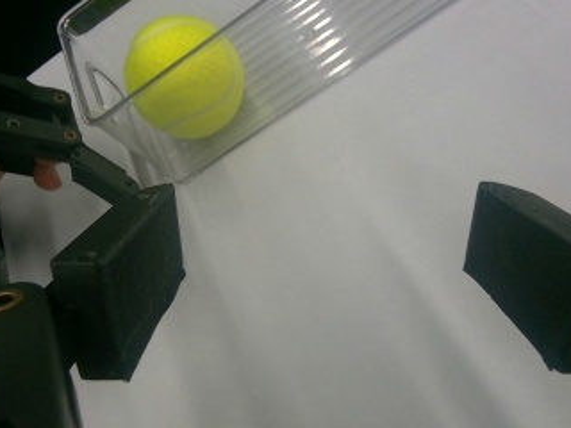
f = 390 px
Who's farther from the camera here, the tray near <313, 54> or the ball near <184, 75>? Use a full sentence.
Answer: Seen from the camera, of the tray near <313, 54> and the ball near <184, 75> the further one is the tray.
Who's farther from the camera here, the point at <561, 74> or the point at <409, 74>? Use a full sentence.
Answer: Seen from the camera, of the point at <561, 74> and the point at <409, 74> the further one is the point at <409, 74>.
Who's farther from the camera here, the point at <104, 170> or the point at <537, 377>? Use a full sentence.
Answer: Seen from the camera, of the point at <104, 170> and the point at <537, 377> the further one is the point at <104, 170>.
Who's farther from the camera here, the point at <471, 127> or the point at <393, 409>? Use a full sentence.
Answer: Seen from the camera, of the point at <471, 127> and the point at <393, 409> the further one is the point at <471, 127>.
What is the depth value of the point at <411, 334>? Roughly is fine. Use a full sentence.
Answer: The point at <411, 334> is at a depth of 7 inches.
